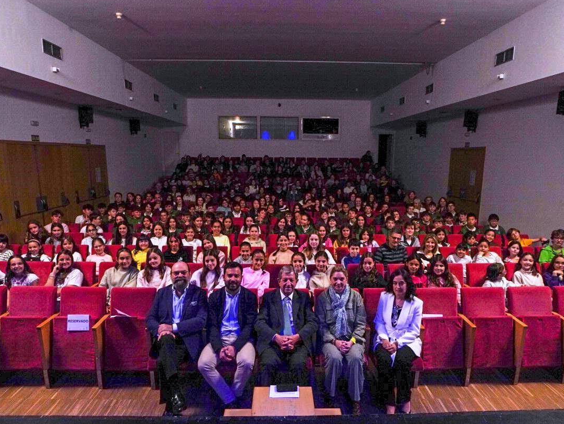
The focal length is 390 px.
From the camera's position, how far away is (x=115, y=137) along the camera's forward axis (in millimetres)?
10525

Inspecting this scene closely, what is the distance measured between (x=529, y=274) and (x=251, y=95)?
1163 centimetres

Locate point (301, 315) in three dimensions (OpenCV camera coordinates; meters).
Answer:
(0.17, 0.88, 3.21)

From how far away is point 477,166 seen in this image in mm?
8558

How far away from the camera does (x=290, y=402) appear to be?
245 centimetres

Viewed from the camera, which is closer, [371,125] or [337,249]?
[337,249]

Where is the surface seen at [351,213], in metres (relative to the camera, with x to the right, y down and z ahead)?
(1.28, 0.04, 7.04)

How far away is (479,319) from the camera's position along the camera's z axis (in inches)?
129

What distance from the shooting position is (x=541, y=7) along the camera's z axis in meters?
4.99

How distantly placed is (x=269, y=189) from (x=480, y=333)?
368 inches

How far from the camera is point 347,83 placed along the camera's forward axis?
11.0 m

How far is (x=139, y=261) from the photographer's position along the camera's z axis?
15.5 ft

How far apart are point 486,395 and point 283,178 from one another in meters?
10.3

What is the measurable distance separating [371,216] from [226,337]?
522cm

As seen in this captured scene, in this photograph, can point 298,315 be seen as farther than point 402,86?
No

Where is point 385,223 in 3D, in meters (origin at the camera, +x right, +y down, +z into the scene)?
(1.70, 0.20, 6.25)

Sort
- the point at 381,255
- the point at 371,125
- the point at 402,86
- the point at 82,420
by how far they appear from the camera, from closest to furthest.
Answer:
the point at 82,420
the point at 381,255
the point at 402,86
the point at 371,125

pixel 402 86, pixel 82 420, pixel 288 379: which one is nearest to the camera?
pixel 82 420

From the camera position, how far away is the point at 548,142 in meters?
6.27

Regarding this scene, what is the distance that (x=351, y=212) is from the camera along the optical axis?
23.7ft

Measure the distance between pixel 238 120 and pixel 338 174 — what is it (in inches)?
174

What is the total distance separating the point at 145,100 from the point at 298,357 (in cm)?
868

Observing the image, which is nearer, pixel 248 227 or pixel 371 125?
pixel 248 227
